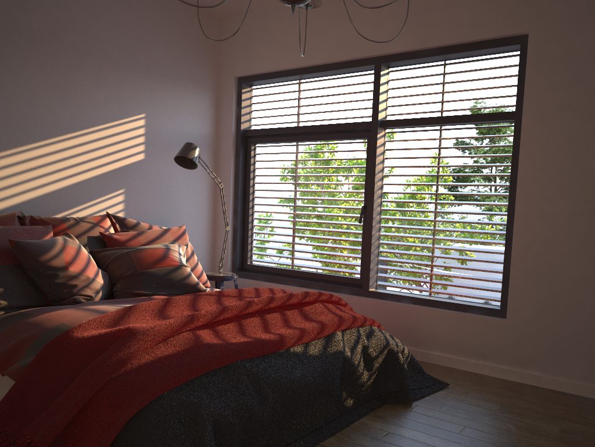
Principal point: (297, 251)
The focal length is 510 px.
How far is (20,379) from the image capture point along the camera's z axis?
2098 mm

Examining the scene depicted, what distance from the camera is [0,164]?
3469 mm

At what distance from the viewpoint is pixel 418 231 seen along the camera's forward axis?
4.11 m

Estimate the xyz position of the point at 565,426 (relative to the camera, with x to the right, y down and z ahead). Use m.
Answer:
(1.47, 0.96, 2.82)

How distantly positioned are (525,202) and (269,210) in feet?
7.75

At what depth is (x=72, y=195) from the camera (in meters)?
3.90

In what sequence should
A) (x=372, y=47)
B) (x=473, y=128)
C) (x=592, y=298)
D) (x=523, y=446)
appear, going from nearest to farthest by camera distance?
1. (x=523, y=446)
2. (x=592, y=298)
3. (x=473, y=128)
4. (x=372, y=47)

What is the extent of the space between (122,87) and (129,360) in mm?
2895

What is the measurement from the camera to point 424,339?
394cm

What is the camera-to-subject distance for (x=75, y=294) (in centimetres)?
296

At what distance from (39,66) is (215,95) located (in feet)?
5.69

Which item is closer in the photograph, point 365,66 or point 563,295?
point 563,295

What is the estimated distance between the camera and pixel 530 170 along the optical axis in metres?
3.44

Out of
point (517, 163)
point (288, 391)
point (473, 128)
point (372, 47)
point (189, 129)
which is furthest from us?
point (189, 129)

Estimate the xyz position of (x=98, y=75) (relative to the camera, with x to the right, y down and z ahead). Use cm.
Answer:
(-154, -137, 399)

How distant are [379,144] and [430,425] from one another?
7.53ft

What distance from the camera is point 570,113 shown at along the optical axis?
3.29 meters

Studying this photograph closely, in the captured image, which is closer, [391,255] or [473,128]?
[473,128]

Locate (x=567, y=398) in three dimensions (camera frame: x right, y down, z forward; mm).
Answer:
(1713, 927, 3259)

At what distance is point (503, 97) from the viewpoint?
3.68 metres

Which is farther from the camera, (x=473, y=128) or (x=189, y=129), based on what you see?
(x=189, y=129)

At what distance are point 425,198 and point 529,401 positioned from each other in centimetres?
166

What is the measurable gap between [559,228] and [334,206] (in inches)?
72.6
